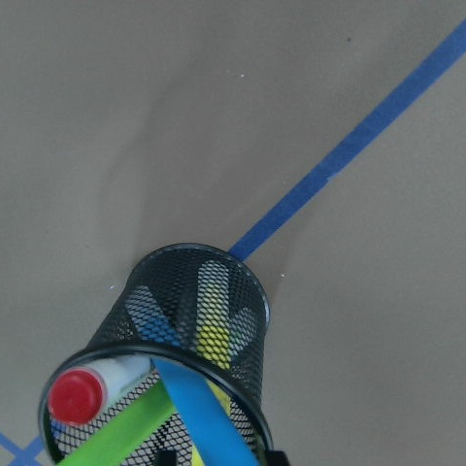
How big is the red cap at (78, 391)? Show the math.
Physical size ≈ 1.9 cm
Edges: (63, 422), (90, 370)
Size in pixels = √((90 - 63)² + (422 - 370)²) = 59 px
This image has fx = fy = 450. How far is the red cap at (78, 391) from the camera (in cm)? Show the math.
Distance = focal length × physical size / size in pixels = 450 × 1.9 / 59 = 14.5 cm
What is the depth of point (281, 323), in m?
0.246
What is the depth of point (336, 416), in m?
0.260
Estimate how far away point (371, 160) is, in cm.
20.6
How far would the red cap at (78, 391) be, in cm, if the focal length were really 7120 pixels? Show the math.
Distance = focal length × physical size / size in pixels = 7120 × 1.9 / 59 = 229.3 cm
